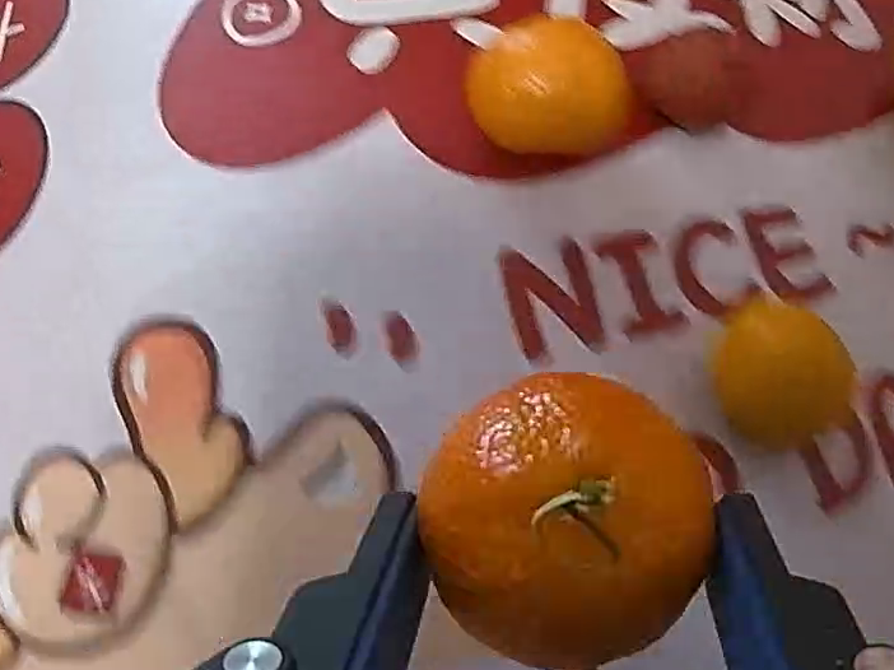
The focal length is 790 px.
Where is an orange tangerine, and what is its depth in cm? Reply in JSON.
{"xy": [568, 520], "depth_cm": 10.1}
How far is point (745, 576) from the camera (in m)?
0.096
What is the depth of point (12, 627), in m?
0.135
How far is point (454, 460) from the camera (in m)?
0.111
